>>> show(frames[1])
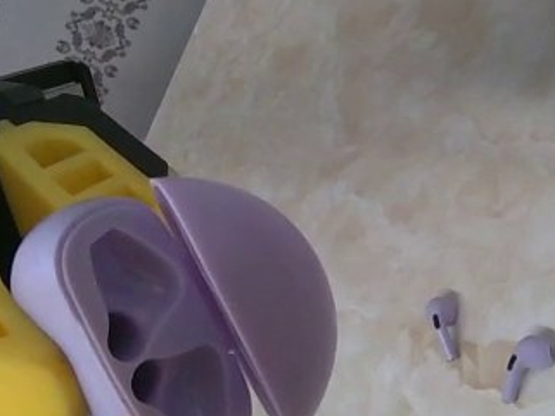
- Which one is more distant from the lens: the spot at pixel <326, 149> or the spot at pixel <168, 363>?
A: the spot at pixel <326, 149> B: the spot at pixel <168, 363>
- A: the spot at pixel <326, 149>
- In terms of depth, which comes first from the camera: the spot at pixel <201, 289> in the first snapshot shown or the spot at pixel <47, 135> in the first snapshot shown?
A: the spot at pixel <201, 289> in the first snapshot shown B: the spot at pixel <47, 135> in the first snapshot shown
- A: the spot at pixel <201, 289> in the first snapshot shown
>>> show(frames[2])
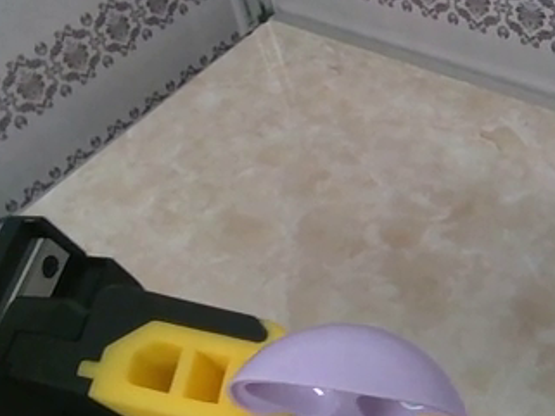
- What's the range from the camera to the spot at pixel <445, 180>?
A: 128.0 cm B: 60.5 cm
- B: 60.5 cm
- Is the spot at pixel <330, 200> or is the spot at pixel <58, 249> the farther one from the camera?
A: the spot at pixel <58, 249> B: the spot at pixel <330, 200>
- B: the spot at pixel <330, 200>
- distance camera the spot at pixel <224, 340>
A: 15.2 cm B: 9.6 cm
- A: 15.2 cm
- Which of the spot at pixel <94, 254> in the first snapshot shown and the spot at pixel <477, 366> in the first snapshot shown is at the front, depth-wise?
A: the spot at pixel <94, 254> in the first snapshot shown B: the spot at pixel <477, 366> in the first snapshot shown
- A: the spot at pixel <94, 254> in the first snapshot shown
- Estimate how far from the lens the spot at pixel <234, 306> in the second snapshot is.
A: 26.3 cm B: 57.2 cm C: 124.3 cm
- B: 57.2 cm
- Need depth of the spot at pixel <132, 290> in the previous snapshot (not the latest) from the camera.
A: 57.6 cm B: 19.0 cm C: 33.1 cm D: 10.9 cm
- D: 10.9 cm
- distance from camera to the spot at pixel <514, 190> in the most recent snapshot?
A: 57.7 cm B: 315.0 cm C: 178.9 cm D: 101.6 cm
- A: 57.7 cm
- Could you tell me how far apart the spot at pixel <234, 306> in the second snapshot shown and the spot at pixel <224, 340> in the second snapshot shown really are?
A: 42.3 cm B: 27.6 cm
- A: 42.3 cm
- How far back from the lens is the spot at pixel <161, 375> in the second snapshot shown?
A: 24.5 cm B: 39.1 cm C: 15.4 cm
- C: 15.4 cm
